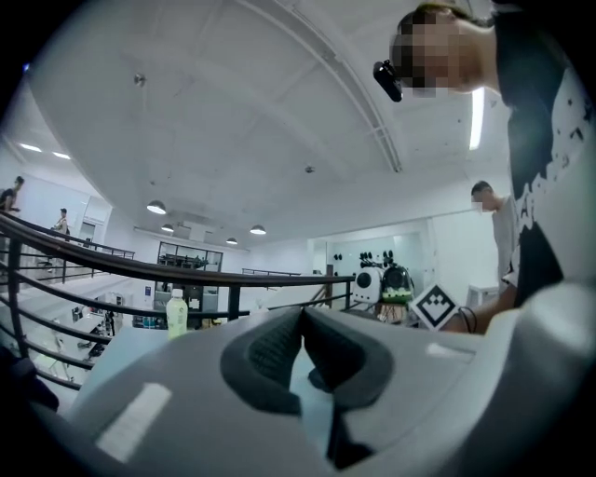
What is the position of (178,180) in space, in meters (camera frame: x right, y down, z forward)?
(-4.036, -1.879, 3.515)

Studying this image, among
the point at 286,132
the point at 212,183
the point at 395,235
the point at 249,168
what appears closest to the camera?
the point at 286,132

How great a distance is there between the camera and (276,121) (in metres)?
2.107

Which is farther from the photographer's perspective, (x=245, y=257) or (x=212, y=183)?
(x=245, y=257)

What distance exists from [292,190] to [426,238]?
480.5 centimetres

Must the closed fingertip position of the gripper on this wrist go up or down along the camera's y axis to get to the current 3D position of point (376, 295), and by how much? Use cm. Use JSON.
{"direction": "down", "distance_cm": 58.2}

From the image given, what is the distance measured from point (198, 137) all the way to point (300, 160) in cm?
245.3

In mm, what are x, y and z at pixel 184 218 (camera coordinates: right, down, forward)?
(-5382, -887, 5328)

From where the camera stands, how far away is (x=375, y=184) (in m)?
3.341

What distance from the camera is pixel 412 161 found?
2.614 m

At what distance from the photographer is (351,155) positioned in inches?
114.86

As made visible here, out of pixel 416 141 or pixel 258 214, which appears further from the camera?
pixel 258 214

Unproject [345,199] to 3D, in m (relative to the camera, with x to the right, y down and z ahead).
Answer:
(1.231, -1.089, 3.858)

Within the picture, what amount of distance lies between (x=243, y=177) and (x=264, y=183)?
0.659m

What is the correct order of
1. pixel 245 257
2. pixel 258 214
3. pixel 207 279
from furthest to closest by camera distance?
pixel 245 257 > pixel 258 214 > pixel 207 279

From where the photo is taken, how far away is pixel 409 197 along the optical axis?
2.753 metres

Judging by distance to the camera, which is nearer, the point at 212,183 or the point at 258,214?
the point at 212,183

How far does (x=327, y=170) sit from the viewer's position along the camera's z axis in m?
3.501

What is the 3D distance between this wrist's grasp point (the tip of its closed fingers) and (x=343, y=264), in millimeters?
5948

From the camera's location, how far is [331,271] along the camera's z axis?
157.17 inches

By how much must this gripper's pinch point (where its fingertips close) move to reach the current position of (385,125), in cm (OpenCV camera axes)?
(135.9, -191.0, 163.3)

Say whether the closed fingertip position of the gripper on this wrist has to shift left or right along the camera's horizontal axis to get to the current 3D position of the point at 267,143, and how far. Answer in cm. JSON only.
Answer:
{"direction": "left", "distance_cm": 76.4}

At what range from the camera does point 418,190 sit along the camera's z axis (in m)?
2.616

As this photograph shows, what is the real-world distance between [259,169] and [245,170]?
0.433 meters

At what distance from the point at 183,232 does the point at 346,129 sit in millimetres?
7379

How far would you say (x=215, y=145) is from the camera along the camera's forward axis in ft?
8.603

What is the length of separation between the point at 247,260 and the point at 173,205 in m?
4.317
